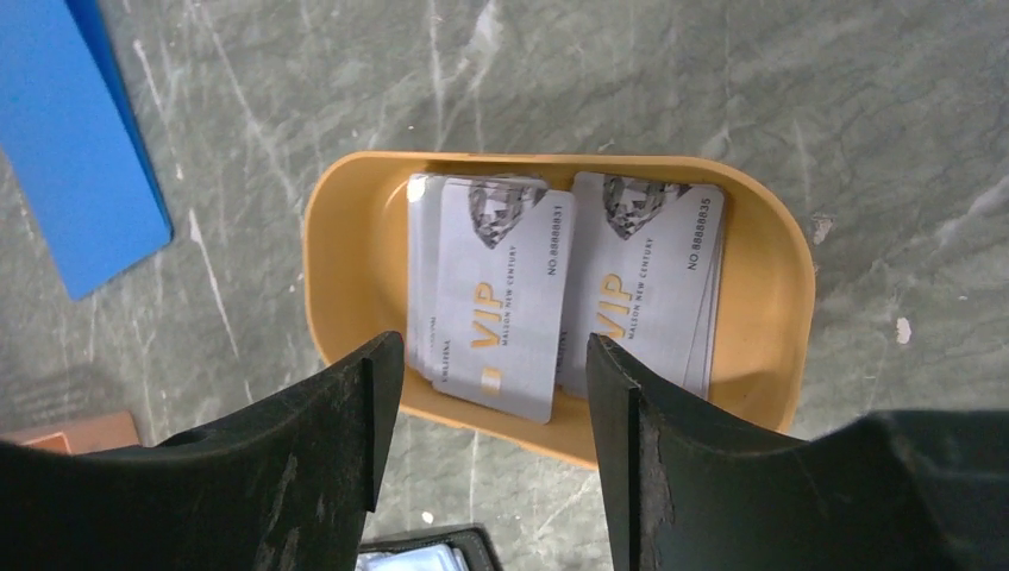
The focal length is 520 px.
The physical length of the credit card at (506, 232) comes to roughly nine centimetres.
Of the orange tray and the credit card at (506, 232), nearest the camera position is the credit card.
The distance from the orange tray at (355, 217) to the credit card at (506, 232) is eight centimetres.
